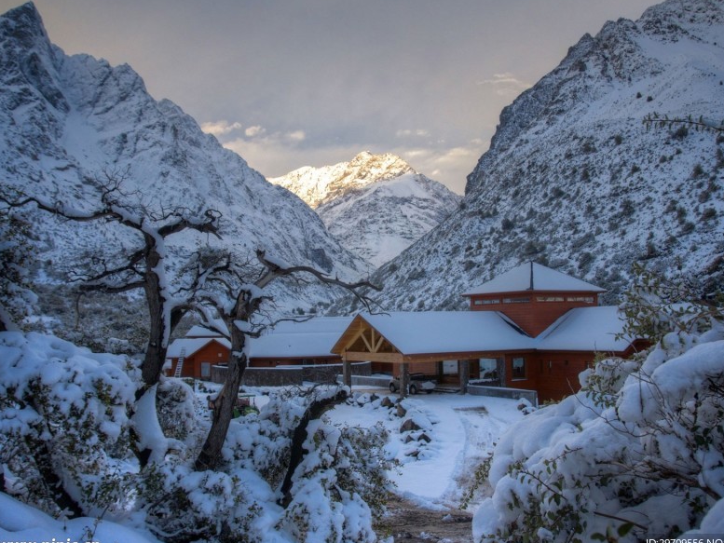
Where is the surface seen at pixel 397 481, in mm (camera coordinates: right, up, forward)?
(1137, -6615, 16433)

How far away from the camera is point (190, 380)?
3410 centimetres

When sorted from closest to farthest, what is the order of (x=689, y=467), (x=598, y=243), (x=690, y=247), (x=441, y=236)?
1. (x=689, y=467)
2. (x=690, y=247)
3. (x=598, y=243)
4. (x=441, y=236)

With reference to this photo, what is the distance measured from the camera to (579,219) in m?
54.3

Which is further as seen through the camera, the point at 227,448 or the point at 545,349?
the point at 545,349

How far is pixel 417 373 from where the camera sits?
33.8m

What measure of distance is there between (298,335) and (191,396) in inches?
1381

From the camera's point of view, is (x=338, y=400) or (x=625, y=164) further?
(x=625, y=164)

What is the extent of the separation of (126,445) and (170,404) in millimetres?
2413

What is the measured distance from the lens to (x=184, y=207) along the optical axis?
999 cm

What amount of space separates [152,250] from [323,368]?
30.0 m

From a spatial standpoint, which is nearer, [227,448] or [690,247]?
[227,448]

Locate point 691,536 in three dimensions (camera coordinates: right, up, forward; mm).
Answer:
(1892, -1521, 2926)

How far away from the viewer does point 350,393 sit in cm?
1198

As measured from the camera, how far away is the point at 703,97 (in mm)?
55329

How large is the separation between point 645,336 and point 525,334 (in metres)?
26.4

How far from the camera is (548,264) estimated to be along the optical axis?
167 ft

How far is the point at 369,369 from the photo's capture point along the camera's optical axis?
131ft

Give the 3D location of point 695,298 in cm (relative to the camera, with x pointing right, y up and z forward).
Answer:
(307, -25, 466)

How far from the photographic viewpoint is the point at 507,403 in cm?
2545

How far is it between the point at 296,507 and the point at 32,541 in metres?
3.86

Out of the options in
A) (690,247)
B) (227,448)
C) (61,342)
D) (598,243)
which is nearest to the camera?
(61,342)

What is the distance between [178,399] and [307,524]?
3.59 metres
